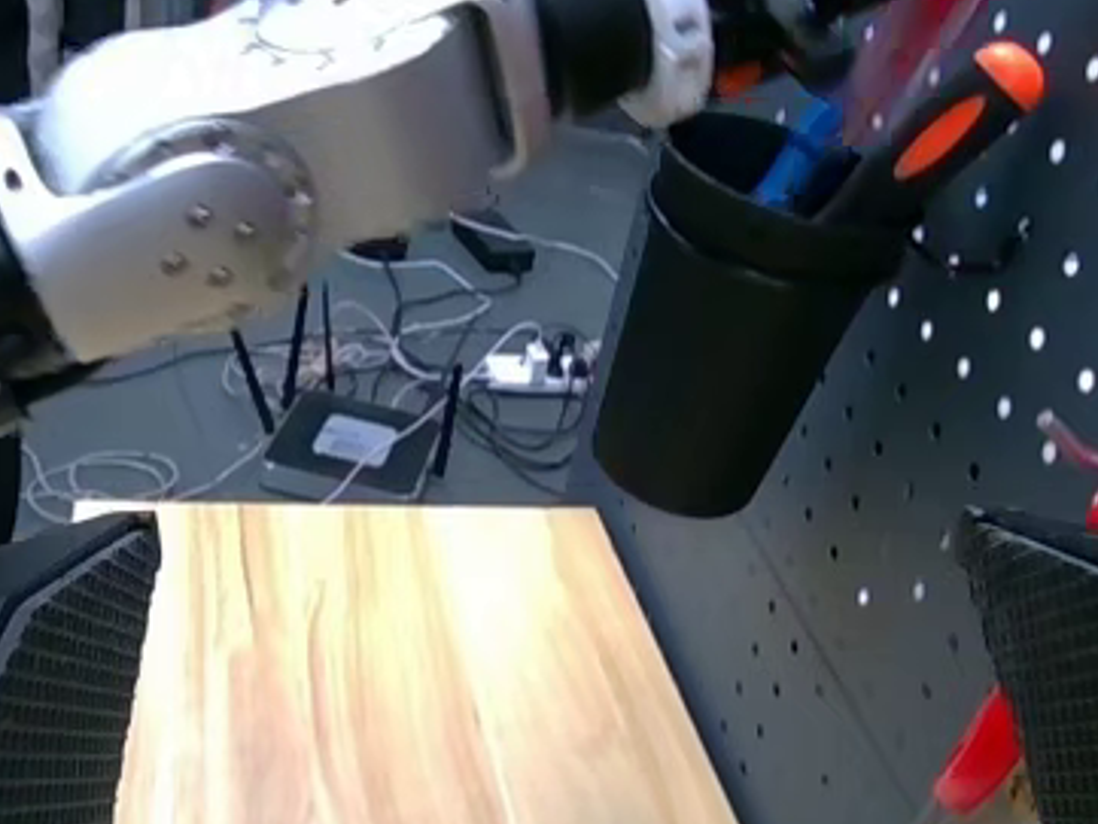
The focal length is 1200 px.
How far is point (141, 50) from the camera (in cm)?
24.7
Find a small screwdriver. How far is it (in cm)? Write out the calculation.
Position in the image: (977, 104)
Opposite edges: (907, 118), (959, 170)
Apparent size = sqrt((959 - 907)^2 + (170 - 118)^2) = 74 px
True size: about 2.0 cm
Distance = focal length * true size / apparent size = 1200 * 2.0 / 74 = 32.4 cm
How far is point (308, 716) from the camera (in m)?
0.51
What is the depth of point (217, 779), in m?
0.47
